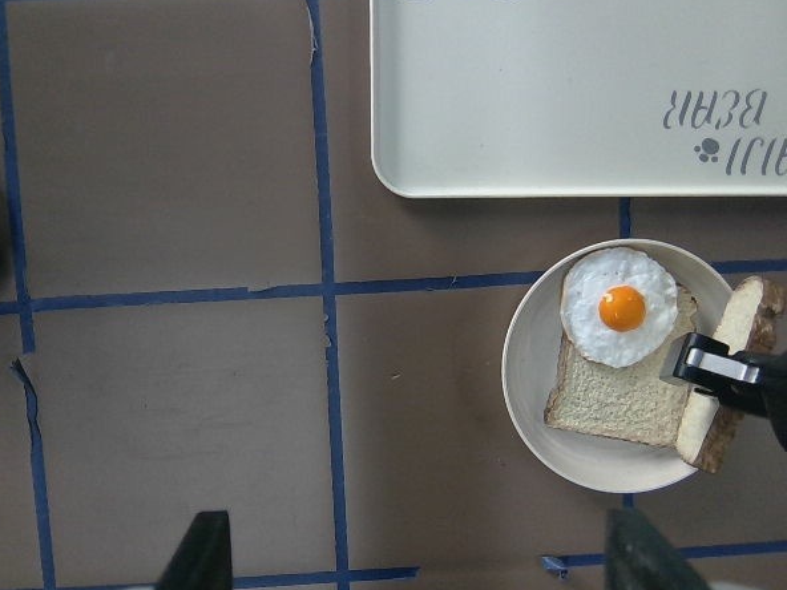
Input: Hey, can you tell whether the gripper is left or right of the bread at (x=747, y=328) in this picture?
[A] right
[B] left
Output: B
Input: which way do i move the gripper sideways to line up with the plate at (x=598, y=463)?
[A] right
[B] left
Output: A
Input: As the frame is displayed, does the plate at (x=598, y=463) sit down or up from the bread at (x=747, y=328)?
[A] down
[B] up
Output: A
